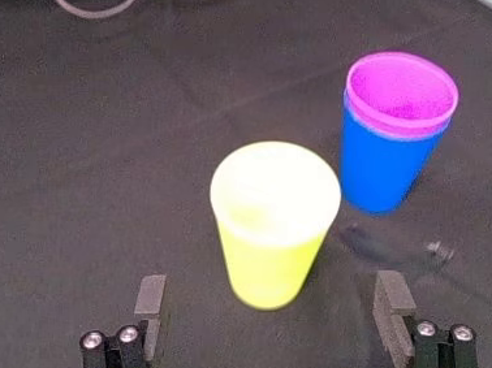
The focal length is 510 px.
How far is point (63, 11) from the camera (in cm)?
51.9
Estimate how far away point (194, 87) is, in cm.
43.8
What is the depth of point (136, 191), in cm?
35.6
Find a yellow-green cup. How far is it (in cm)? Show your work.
Pixel: (276, 194)
Edges: (232, 285), (297, 146)
Apparent size = sqrt((297 - 232)^2 + (285 - 146)^2) = 153 px
Actual size: about 8.7 cm
Distance from the camera = focal length * actual size / apparent size = 510 * 8.7 / 153 = 29.0 cm
